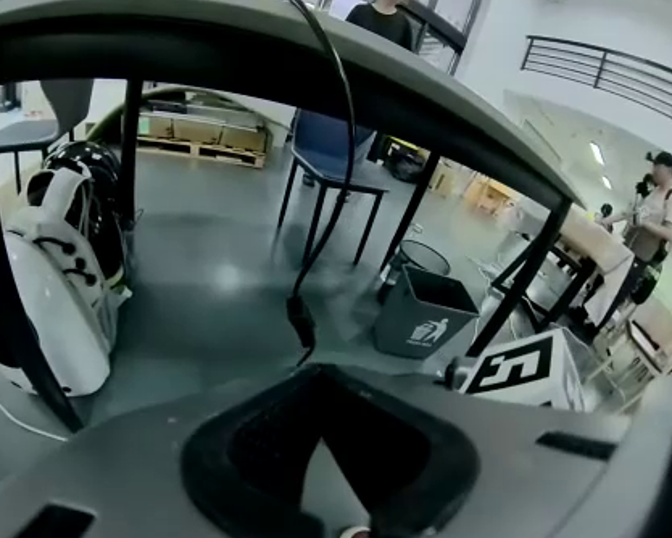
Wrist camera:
Measured in 3D, the distance from the grey bin near column 432, row 313 to the point at column 453, row 353 is 0.42 meters.
Of the point at column 453, row 353 and the grey bin near column 432, row 313, the one with the larger depth is the point at column 453, row 353.
The point at column 376, row 366 lies at roughly 0.85 meters from the camera.
The point at column 168, row 329 lies at roughly 0.66 meters from the camera.
From the lens, the point at column 145, row 269 is about 0.78 meters away.
Seen from the camera, the point at column 460, row 49 lies further off than the point at column 381, row 269 by about 1.76 meters.
The z-distance from the camera to the point at column 170, row 165 is 1.52 meters.
